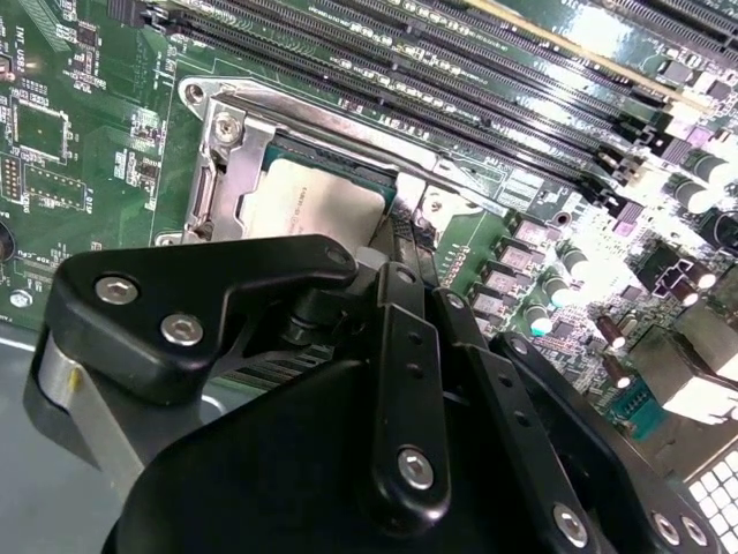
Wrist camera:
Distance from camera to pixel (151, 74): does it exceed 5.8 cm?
yes

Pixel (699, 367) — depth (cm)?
about 15.8 cm

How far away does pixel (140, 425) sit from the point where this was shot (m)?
about 0.066 m

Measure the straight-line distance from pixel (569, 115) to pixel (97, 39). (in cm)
about 14.0 cm

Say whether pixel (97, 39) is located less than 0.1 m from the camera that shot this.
no

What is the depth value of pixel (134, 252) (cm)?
about 8.1 cm

